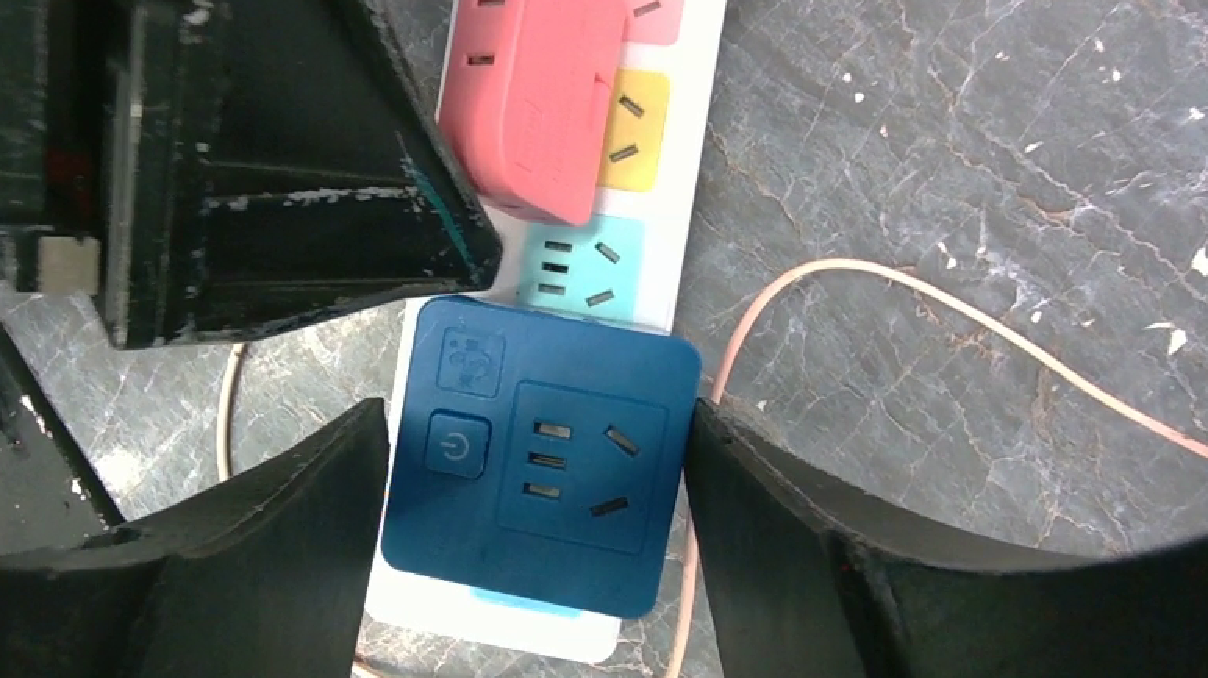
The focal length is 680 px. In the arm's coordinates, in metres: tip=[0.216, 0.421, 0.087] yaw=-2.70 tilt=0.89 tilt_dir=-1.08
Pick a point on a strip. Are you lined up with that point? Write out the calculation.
Strip: at (689, 132)
Spot straight below the gripper: (534, 410)
Offset right in the picture ≈ 0.040 m
Offset up in the picture ≈ 0.074 m
Picture right, in the arm's axes = (cos(yaw), sin(yaw)) = (cos(-2.70), sin(-2.70)) = (-0.904, -0.427)
Picture up, in the arm's axes = (-sin(yaw), cos(yaw)) = (0.427, -0.904)
Move = offset right × picture right + offset up × picture up = 0.040 × (-0.904, -0.427) + 0.074 × (0.427, -0.904) = (-0.005, -0.084) m
Target = tip + move = (0.216, 0.421) + (-0.005, -0.084) = (0.211, 0.337) m
Distance to move = √((-0.005)² + (-0.084)²) = 0.084 m
Lined up (within 0.02 m)? 0.084 ≥ 0.02, so no
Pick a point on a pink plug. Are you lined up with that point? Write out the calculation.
Pink plug: at (539, 99)
Spot straight below the gripper: (534, 410)
Offset right in the picture ≈ 0.001 m
Offset up in the picture ≈ 0.069 m
Picture right, in the arm's axes = (cos(yaw), sin(yaw)) = (cos(-2.70), sin(-2.70)) = (-0.904, -0.427)
Picture up, in the arm's axes = (-sin(yaw), cos(yaw)) = (0.427, -0.904)
Move = offset right × picture right + offset up × picture up = 0.001 × (-0.904, -0.427) + 0.069 × (0.427, -0.904) = (0.029, -0.063) m
Target = tip + move = (0.216, 0.421) + (0.029, -0.063) = (0.245, 0.358) m
Distance to move = √(0.029² + (-0.063)²) = 0.069 m
Lined up (within 0.02 m)? 0.069 ≥ 0.02, so no
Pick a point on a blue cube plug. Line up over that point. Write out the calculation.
Blue cube plug: at (539, 458)
Spot straight below the gripper: (534, 410)
Offset right in the picture ≈ 0.002 m
Offset up in the picture ≈ -0.008 m
Picture right, in the arm's axes = (cos(yaw), sin(yaw)) = (cos(-2.70), sin(-2.70)) = (-0.904, -0.427)
Picture up, in the arm's axes = (-sin(yaw), cos(yaw)) = (0.427, -0.904)
Move = offset right × picture right + offset up × picture up = 0.002 × (-0.904, -0.427) + (-0.008) × (0.427, -0.904) = (-0.005, 0.006) m
Target = tip + move = (0.216, 0.421) + (-0.005, 0.006) = (0.211, 0.427) m
Distance to move = √((-0.005)² + 0.006²) = 0.008 m
Lined up before the move (within 0.02 m)? 0.008 < 0.02, so yes
